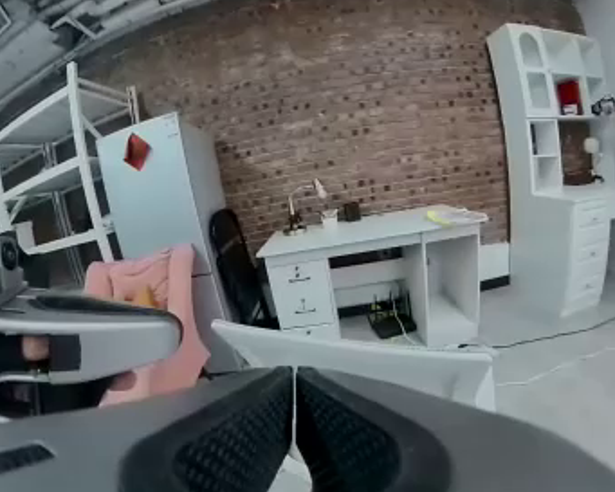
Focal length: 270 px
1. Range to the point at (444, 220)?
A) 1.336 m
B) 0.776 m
A
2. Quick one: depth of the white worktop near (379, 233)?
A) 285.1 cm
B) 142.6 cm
B
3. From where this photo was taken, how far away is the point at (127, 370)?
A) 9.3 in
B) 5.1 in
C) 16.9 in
B
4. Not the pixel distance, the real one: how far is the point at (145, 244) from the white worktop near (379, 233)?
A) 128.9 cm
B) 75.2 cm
A
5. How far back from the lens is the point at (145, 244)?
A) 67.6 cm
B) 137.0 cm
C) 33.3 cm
B
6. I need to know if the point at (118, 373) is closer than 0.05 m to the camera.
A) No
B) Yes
A
